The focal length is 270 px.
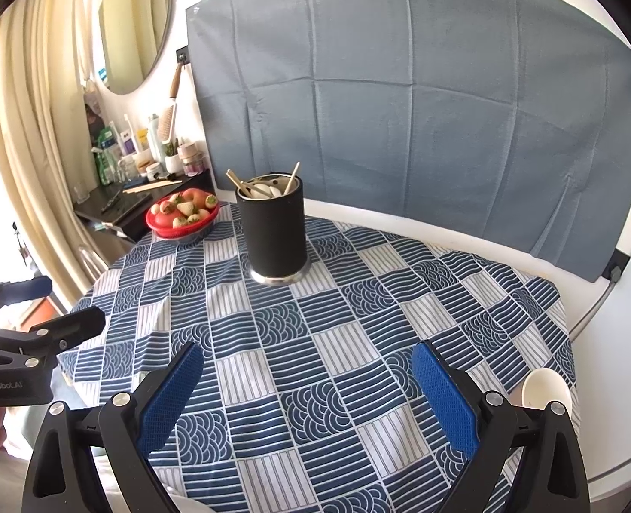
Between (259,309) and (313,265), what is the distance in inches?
5.35

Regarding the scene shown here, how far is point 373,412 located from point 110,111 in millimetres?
1378

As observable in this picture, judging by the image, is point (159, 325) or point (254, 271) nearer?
point (159, 325)

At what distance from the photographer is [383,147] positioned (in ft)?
1.676

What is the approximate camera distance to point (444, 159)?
0.466 m

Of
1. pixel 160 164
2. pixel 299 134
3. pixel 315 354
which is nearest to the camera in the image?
pixel 315 354

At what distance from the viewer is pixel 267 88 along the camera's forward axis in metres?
0.524

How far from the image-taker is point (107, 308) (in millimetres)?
411

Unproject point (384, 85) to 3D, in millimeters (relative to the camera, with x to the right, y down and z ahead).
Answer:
(137, -335, 426)

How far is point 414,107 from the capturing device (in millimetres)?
429

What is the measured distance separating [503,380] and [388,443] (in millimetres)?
196

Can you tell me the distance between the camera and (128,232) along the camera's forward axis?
0.554m

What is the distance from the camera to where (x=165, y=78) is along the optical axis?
1.945ft

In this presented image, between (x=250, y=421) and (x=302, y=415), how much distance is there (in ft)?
0.212

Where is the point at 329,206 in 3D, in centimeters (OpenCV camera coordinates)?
(3.6, -12.7, 65.9)

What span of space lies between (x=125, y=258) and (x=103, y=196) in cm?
47.0

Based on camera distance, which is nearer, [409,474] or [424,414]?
[409,474]

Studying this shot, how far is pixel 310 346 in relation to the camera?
1.173 ft

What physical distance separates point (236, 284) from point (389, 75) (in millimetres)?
494

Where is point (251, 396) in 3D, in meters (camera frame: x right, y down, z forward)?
(-0.081, 0.179, 0.297)

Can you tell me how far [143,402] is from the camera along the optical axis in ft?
0.205

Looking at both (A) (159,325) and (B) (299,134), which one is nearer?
(A) (159,325)

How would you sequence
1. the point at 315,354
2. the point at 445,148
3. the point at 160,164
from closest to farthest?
the point at 315,354, the point at 445,148, the point at 160,164
